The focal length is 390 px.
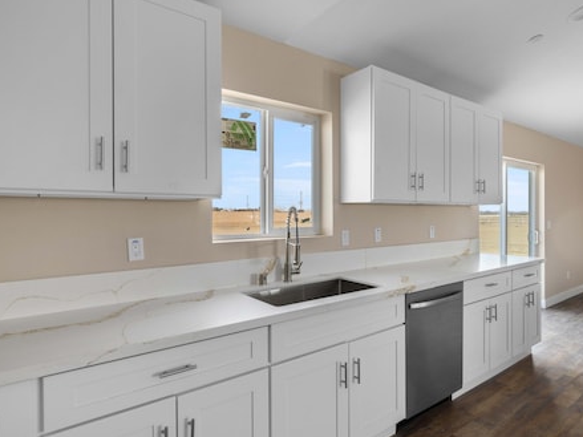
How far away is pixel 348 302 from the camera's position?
1.98 meters

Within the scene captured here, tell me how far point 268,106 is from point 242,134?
29 cm

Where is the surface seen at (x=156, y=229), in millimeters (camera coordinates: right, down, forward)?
(-697, 57, 2110)

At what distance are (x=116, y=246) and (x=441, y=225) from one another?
2.86m

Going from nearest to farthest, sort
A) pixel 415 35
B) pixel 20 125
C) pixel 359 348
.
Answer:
1. pixel 20 125
2. pixel 359 348
3. pixel 415 35

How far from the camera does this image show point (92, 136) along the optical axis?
63.9 inches

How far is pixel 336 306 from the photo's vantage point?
1937 millimetres

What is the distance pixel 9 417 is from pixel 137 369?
351 mm

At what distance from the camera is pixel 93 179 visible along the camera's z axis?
163 centimetres

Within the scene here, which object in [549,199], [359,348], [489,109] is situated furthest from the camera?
[549,199]

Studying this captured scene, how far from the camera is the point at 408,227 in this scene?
336cm

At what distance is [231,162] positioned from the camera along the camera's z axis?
8.21ft

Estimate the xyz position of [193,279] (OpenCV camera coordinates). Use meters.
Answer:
(-0.53, 0.34, 2.20)

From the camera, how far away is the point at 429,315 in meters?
2.41

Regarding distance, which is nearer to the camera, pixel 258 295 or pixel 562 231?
pixel 258 295

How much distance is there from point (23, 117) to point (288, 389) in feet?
4.96

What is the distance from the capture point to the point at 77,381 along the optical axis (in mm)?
1304

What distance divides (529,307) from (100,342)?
3.42 m

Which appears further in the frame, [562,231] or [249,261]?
[562,231]

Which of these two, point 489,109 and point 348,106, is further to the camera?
point 489,109

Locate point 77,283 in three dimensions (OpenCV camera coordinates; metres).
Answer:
(-0.97, 0.30, 1.88)

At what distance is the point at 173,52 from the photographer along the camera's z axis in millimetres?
1807

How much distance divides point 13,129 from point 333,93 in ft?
6.46
